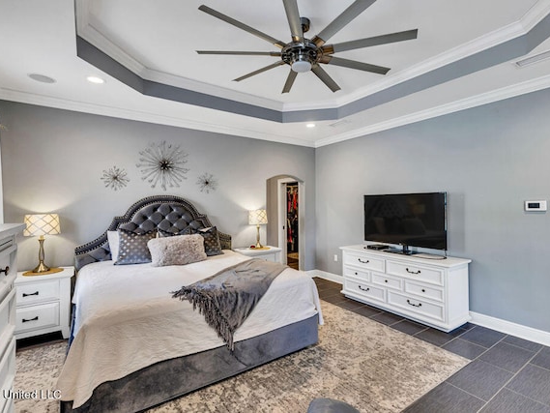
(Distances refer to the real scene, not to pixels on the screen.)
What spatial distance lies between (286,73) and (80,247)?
3313 mm

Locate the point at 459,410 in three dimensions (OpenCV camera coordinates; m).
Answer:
(1.35, 1.48, 2.04)

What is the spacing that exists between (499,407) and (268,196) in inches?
221

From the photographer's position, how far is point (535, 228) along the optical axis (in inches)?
117

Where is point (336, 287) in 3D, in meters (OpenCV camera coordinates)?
(1.11, 1.44, 5.03)

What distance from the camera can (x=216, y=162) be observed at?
4.68 meters

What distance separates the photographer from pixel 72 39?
226cm

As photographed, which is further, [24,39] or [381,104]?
[381,104]

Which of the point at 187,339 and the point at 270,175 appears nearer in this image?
the point at 187,339

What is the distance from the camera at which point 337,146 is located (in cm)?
535

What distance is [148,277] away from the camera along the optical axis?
2851 millimetres

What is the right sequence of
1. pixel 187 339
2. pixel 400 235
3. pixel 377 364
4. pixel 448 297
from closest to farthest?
pixel 187 339 → pixel 377 364 → pixel 448 297 → pixel 400 235

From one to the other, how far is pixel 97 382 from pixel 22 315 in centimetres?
177

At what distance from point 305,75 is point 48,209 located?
3482 millimetres

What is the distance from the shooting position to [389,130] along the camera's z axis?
174 inches

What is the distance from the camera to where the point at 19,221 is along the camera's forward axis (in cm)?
334

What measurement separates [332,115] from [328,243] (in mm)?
2469

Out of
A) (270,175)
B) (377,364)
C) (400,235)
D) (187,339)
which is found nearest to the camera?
(187,339)

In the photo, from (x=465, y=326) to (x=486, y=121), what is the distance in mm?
2480

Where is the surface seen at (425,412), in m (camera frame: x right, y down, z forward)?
(1.09, 1.49, 2.02)

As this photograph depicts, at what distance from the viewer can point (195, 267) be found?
10.8 feet

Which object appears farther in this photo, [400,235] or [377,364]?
[400,235]

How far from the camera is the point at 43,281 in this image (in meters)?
3.09
